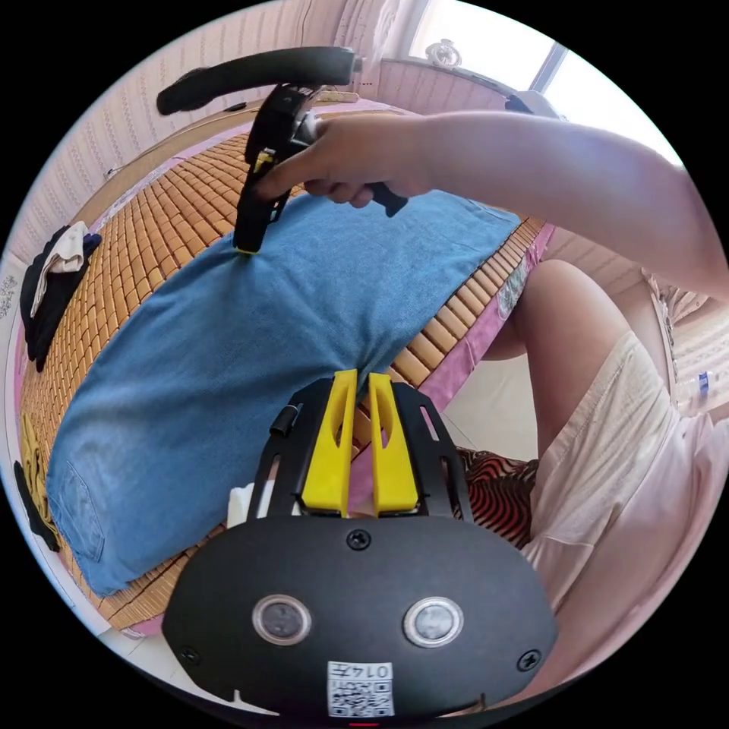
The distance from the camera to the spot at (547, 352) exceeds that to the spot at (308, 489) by 188 millimetres.
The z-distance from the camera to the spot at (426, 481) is 66 millimetres.
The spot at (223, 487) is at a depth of 143 millimetres.
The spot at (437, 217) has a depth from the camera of 270 millimetres.
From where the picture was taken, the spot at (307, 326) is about 191 millimetres away.
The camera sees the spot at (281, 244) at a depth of 211 millimetres.
